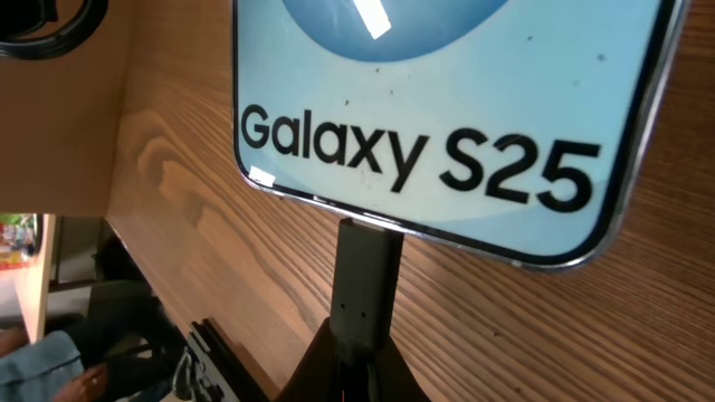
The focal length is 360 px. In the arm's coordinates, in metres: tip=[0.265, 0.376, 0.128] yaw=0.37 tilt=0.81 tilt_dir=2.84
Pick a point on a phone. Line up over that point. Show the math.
Phone: pixel (445, 117)
Where the gripper would land: (512, 271)
Offset right in the image ≈ 0.038 m (as if seen from straight overhead; perspective puts the point's pixel left of the landing spot)
Offset up in the image ≈ 0.045 m
Image right, in the arm's axes = (cos(yaw), sin(yaw)) = (cos(0.37), sin(0.37)) = (0.932, 0.362)
Image up, in the arm's axes = (-sin(yaw), cos(yaw)) = (-0.362, 0.932)
Move = offset right × image right + offset up × image up = 0.038 × (0.932, 0.362) + 0.045 × (-0.362, 0.932) = (0.019, 0.056) m
New position = tip + move = (0.265, 0.376) + (0.019, 0.056) = (0.284, 0.432) m
Distance to move = √(0.019² + 0.056²) = 0.059 m
Lined up before the move (within 0.02 m)? 0.059 ≥ 0.02, so no
